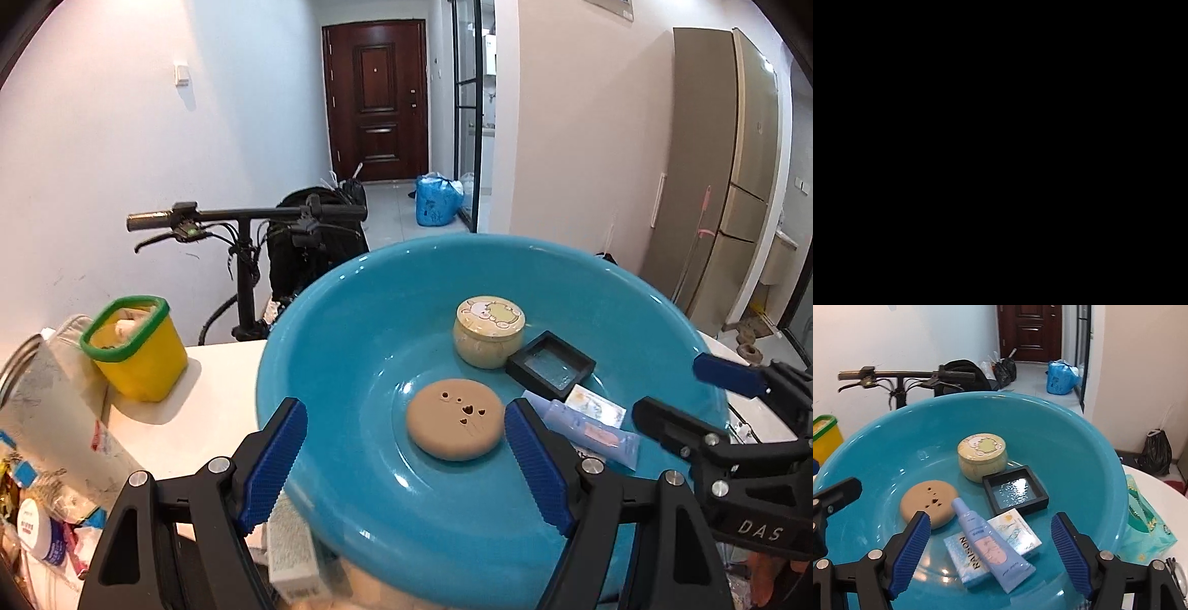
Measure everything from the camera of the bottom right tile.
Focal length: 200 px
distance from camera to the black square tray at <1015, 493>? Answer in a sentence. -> Seen from the camera, the black square tray at <1015, 493> lies at a depth of 245 millimetres.
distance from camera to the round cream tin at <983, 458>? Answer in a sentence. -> Seen from the camera, the round cream tin at <983, 458> lies at a depth of 262 millimetres.
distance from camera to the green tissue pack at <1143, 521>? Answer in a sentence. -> Seen from the camera, the green tissue pack at <1143, 521> lies at a depth of 169 millimetres.
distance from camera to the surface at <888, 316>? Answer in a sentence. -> Seen from the camera, the surface at <888, 316> lies at a depth of 829 millimetres.
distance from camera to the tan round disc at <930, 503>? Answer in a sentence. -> Seen from the camera, the tan round disc at <930, 503> lies at a depth of 237 millimetres.
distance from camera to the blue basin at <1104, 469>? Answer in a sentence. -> Seen from the camera, the blue basin at <1104, 469> lies at a depth of 170 millimetres.
